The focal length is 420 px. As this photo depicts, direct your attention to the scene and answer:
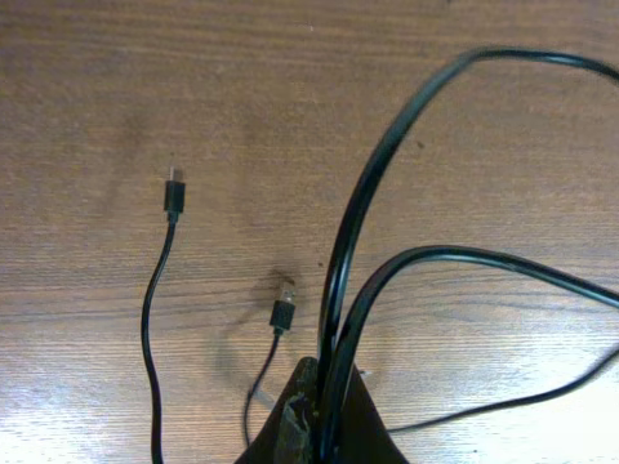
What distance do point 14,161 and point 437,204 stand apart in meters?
0.27

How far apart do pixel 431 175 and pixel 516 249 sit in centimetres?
7.9

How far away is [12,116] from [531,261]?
344 millimetres

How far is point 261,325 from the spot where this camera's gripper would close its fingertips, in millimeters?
187

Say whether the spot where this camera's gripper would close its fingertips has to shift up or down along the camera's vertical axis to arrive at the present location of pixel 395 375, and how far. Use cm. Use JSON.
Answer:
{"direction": "down", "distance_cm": 6.4}

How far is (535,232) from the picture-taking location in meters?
0.28

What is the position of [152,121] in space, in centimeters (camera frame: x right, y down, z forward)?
(-9.6, -6.8, 26.5)

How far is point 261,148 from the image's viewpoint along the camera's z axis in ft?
0.88

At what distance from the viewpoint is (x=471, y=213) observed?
27.5 cm

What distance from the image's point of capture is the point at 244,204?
0.887 ft

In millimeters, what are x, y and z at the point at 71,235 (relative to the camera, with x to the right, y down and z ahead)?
(-147, 2, 268)

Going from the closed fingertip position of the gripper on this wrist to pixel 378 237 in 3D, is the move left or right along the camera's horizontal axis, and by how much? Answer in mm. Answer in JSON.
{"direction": "right", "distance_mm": 40}

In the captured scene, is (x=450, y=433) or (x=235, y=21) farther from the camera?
(x=450, y=433)

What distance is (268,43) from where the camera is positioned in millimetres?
264

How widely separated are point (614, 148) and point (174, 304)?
1.035ft

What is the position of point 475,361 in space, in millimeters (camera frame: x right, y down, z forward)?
(115, 90, 283)

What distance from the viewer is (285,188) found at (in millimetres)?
270

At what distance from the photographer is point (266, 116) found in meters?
0.27

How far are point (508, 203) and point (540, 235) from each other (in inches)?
1.29

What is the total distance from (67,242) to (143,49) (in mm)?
128

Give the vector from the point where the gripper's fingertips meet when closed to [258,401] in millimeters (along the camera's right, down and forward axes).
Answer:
(-39, 79, 185)

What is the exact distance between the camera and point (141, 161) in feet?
0.87

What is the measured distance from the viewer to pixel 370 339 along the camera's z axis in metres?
0.28
